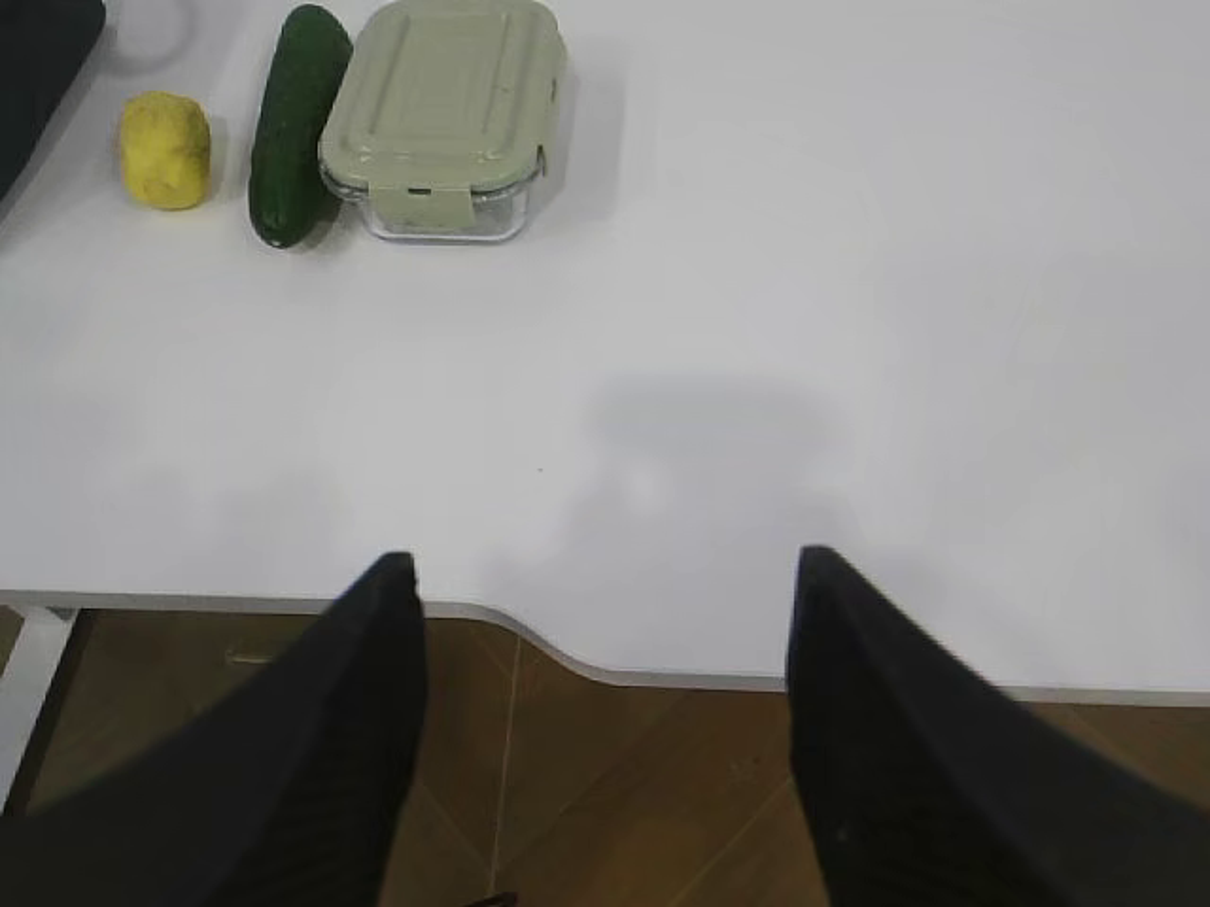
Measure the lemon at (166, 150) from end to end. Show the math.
Actual size ≈ 5.8 cm
Edges: (166, 93), (166, 210)
Size in the image = 210 - 93 = 117 px
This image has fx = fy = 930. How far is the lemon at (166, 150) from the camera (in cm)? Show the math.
Depth = focal length * actual size / size in the image = 930 * 5.8 / 117 = 46.1 cm
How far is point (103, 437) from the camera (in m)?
0.405
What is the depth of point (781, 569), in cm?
36.1
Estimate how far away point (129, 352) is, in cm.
42.9
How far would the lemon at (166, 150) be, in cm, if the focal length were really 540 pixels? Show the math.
Depth = focal length * actual size / size in the image = 540 * 5.8 / 117 = 26.8 cm
